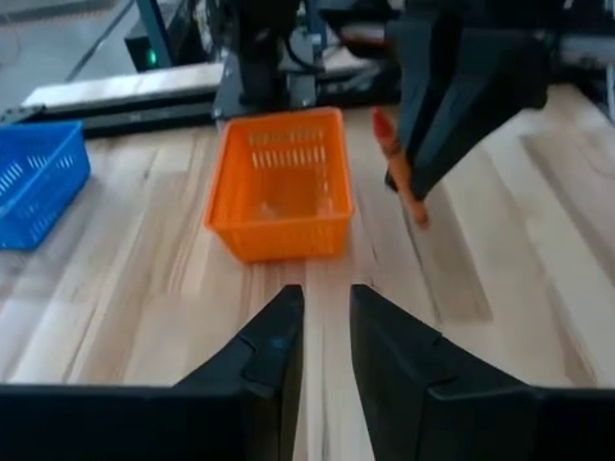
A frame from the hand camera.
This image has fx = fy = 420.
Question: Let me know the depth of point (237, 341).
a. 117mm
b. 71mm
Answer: b

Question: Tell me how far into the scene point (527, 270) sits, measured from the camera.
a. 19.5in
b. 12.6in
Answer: b

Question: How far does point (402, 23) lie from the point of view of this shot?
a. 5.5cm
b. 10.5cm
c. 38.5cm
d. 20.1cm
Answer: d

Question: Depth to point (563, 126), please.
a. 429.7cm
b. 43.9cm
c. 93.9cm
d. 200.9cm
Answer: b

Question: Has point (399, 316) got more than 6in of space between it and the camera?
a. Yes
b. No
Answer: b

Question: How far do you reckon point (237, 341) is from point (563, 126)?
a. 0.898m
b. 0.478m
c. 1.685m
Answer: b

